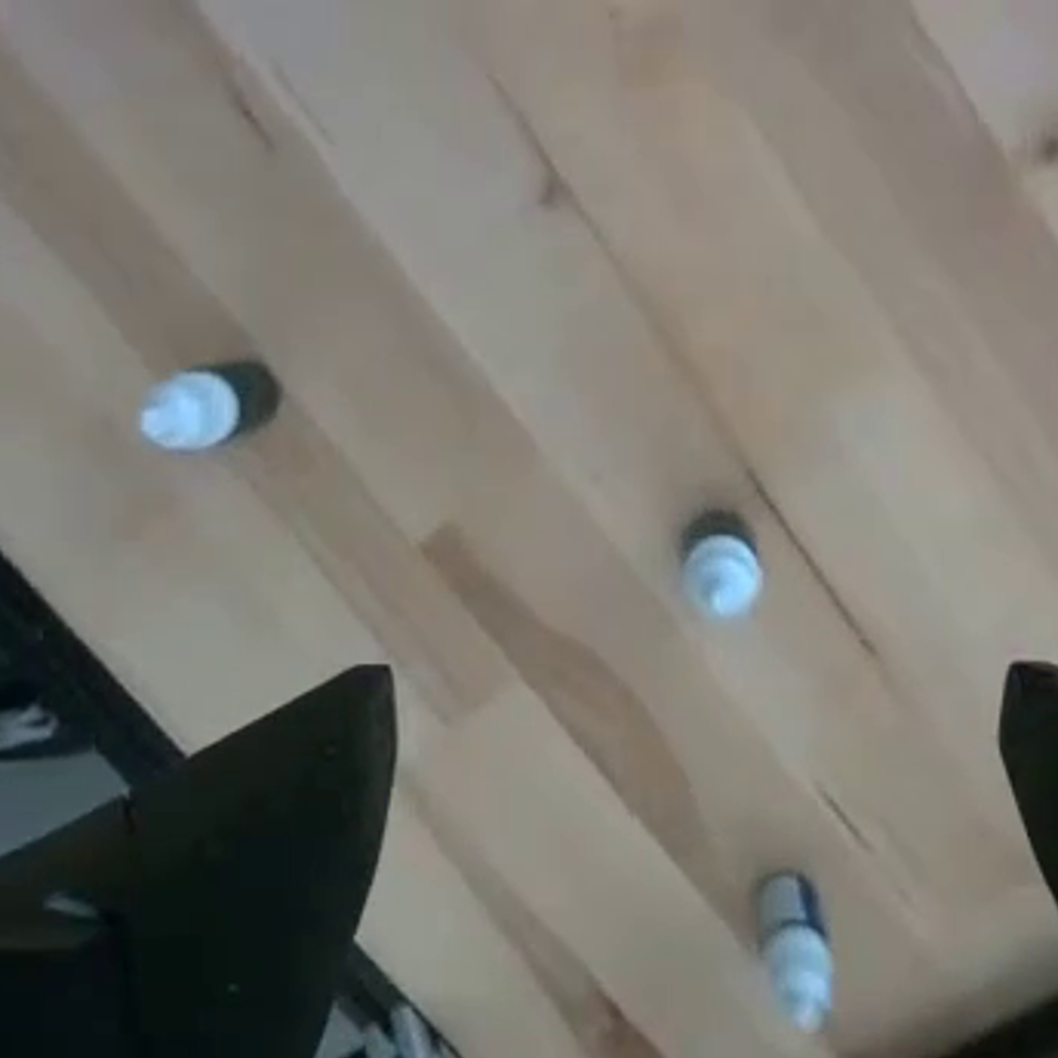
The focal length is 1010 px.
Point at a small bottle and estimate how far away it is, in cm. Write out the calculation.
Position in the image: (795, 936)
Edge pixels: (783, 873), (809, 1031)
Size in pixels = sqrt((809 - 783)^2 + (1031 - 873)^2) = 160 px
True size ≈ 4.4 cm
Depth = focal length * true size / size in pixels = 1010 * 4.4 / 160 = 27.8 cm
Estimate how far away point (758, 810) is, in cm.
28.6
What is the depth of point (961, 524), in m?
0.260
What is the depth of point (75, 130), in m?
0.246
